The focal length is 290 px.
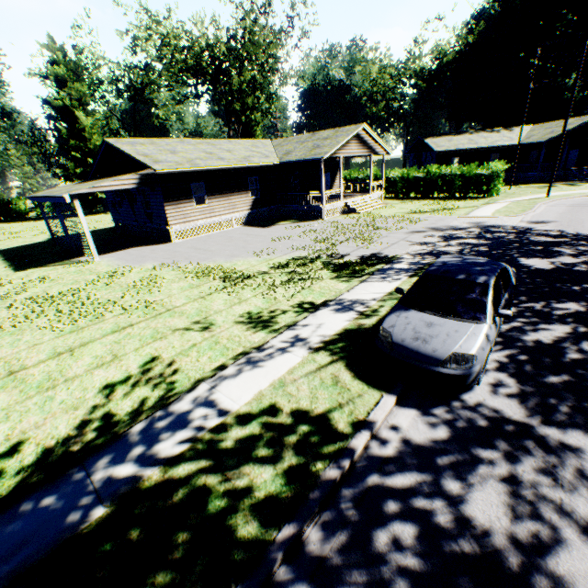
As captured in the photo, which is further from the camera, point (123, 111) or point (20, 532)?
point (123, 111)

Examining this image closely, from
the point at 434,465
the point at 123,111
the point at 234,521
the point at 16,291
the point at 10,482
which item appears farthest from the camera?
the point at 123,111

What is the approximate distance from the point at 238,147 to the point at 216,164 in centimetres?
663

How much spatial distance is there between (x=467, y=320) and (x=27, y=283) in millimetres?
17586

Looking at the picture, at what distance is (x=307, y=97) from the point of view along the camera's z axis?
219 feet

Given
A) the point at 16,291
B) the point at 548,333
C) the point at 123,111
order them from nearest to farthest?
the point at 548,333 → the point at 16,291 → the point at 123,111

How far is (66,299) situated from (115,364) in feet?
21.2

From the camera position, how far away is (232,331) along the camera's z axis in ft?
26.5

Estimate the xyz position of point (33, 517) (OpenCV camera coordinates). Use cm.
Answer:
(-337, 290, 380)

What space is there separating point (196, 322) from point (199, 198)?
25.8 metres

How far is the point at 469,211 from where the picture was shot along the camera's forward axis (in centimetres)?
2091

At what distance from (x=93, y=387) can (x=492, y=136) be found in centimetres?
5084

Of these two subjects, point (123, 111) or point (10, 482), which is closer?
point (10, 482)

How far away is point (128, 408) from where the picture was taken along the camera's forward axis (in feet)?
18.5

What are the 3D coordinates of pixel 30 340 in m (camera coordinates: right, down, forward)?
(-7.62, 1.34, 8.51)

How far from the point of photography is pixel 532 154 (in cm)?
4722

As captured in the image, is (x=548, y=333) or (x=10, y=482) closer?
(x=10, y=482)

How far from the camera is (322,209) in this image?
899 inches

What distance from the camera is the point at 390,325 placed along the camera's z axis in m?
5.84

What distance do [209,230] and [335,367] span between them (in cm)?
1790

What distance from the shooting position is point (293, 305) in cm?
926

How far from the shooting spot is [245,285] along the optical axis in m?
11.2

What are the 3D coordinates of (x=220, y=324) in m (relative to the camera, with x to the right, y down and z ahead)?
(-2.13, 0.89, 8.47)
